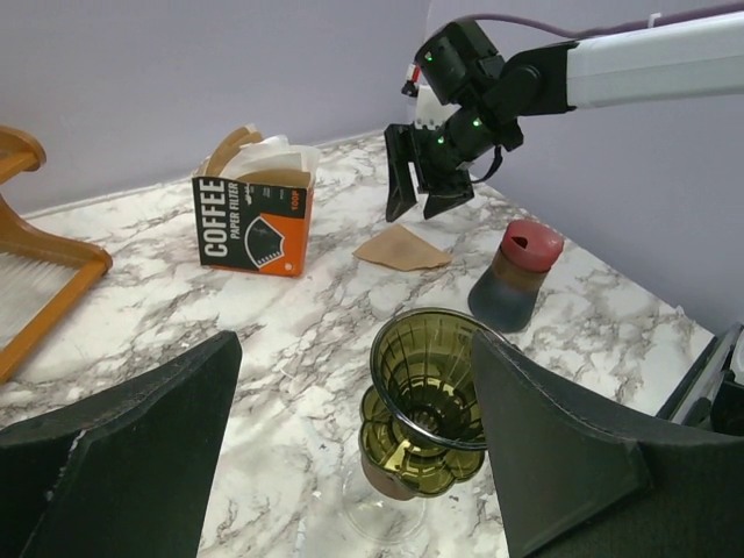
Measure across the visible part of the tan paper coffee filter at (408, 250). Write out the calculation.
Physical span ≈ 12.9 cm
Edges: (369, 239), (450, 262)
Span in pixels = √((450 − 369)² + (262 − 239)²) = 84 px
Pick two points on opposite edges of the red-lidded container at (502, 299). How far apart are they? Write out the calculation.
Physical span ≈ 6.6 cm
Edges: (492, 264), (539, 288)
Span in pixels = √((539 − 492)² + (288 − 264)²) = 53 px
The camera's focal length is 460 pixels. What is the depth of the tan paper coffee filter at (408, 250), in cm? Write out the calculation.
Depth = focal length × physical span / span in pixels = 460 × 12.9 / 84 = 70.6 cm
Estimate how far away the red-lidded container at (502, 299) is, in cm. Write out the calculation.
Depth = focal length × physical span / span in pixels = 460 × 6.6 / 53 = 57.3 cm
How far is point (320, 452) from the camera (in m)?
0.449
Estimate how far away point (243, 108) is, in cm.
74.8
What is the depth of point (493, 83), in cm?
44.4
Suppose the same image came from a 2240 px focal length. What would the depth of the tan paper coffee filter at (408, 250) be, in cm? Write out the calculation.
Depth = focal length × physical span / span in pixels = 2240 × 12.9 / 84 = 344.0 cm
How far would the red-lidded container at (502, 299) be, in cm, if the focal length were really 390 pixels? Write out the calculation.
Depth = focal length × physical span / span in pixels = 390 × 6.6 / 53 = 48.6 cm
